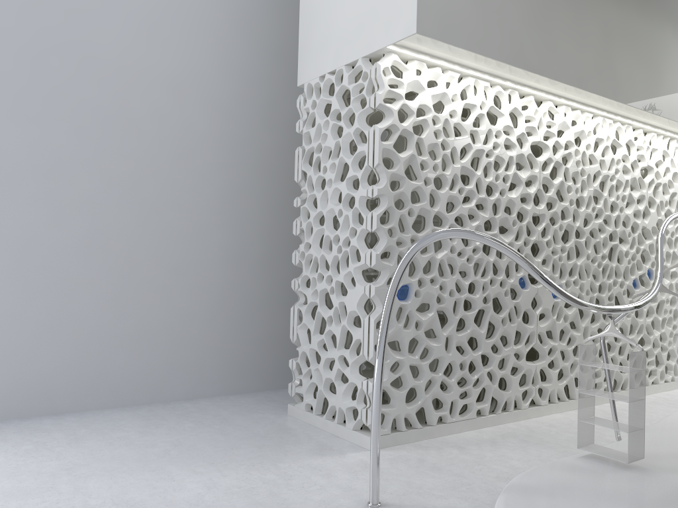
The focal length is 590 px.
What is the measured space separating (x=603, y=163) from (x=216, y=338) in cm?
458

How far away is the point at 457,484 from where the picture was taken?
3.84 metres

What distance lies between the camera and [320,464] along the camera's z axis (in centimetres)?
417

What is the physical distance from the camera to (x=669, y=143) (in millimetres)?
7386

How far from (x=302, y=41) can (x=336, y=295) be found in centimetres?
246

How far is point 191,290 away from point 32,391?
1682 mm

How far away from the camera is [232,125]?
6304 mm

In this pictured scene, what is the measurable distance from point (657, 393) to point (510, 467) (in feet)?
12.4

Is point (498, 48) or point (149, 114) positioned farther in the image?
point (149, 114)

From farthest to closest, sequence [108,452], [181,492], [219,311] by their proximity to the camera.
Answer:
[219,311] → [108,452] → [181,492]

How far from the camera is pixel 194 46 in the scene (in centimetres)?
606

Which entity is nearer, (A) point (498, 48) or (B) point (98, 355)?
(A) point (498, 48)

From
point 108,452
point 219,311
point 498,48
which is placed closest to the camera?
point 108,452

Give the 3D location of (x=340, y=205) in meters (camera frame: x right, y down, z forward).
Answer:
(0.01, -0.41, 4.94)

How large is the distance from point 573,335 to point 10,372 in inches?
211

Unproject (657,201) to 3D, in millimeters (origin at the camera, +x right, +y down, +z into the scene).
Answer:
(3828, -632, 7050)

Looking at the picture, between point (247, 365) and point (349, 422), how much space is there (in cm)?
198

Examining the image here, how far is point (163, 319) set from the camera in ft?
19.3

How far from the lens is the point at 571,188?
19.8 ft

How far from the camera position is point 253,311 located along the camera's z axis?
254 inches

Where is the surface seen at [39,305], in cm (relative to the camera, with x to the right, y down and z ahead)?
(-267, 46, 522)

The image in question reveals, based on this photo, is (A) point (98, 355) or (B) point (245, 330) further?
(B) point (245, 330)

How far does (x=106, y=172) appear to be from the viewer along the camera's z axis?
555 cm
